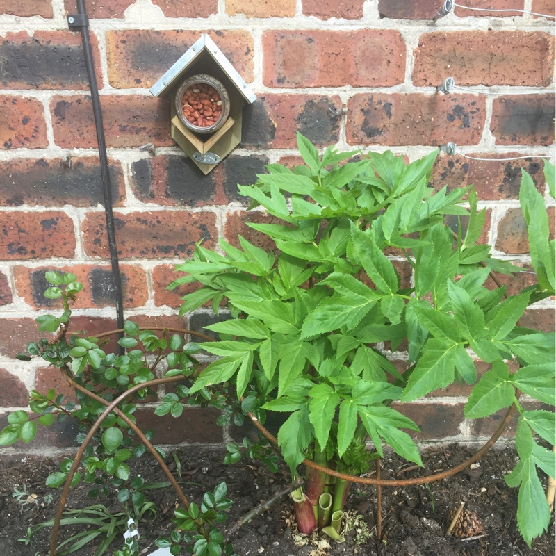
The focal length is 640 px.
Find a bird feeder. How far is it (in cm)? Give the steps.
Position in the image: (204, 103)
Opposite edges: (199, 39), (211, 169)
Size in pixels = √((211 - 199)² + (169 - 39)²) = 131 px
Real size ≈ 20.1 cm
Distance from the camera = focal length × real size / size in pixels = 640 × 20.1 / 131 = 98.2 cm
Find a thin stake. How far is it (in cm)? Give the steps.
Position in the image: (379, 503)
Opposite edges: (379, 457), (379, 540)
Size in pixels = 540 - 457 = 83 px
Real size ≈ 12.5 cm
Distance from the camera = focal length × real size / size in pixels = 640 × 12.5 / 83 = 96.4 cm
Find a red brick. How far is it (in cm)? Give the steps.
Position in the image: (165, 51)
Opposite edges: (108, 58), (252, 46)
Size in pixels = √((252 - 108)² + (58 - 46)²) = 144 px
Real size ≈ 22.6 cm
Distance from the camera = focal length × real size / size in pixels = 640 × 22.6 / 144 = 100.4 cm
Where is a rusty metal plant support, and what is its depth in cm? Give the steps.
Position in the image: (258, 427)
Opposite edges: (88, 434), (474, 462)
Size in pixels = √((474 - 88)² + (462 - 434)²) = 387 px
Real size ≈ 48.8 cm
Distance from the camera = focal length × real size / size in pixels = 640 × 48.8 / 387 = 80.7 cm
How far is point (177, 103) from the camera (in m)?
0.97
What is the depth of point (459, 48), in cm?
100.8
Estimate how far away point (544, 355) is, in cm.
69.1
